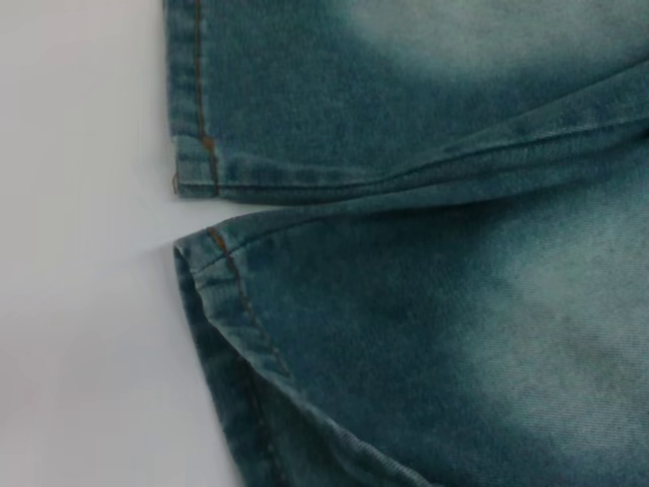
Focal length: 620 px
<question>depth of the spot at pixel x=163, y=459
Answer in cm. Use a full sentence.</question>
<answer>Relative to the camera, the spot at pixel x=163, y=459 sits at a depth of 23.6 cm.</answer>
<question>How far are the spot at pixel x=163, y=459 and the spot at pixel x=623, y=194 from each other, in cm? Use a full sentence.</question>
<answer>The spot at pixel x=163, y=459 and the spot at pixel x=623, y=194 are 21.1 cm apart.</answer>
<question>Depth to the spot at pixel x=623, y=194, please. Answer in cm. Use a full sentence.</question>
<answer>The range from the camera to the spot at pixel x=623, y=194 is 25.5 cm.</answer>
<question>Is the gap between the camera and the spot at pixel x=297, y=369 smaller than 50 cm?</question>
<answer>Yes</answer>
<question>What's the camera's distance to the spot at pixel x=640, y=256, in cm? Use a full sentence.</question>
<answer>The spot at pixel x=640, y=256 is at a depth of 25.2 cm.</answer>
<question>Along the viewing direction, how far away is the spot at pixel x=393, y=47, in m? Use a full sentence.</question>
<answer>In this image, the depth of the spot at pixel x=393, y=47 is roughly 0.286 m.</answer>
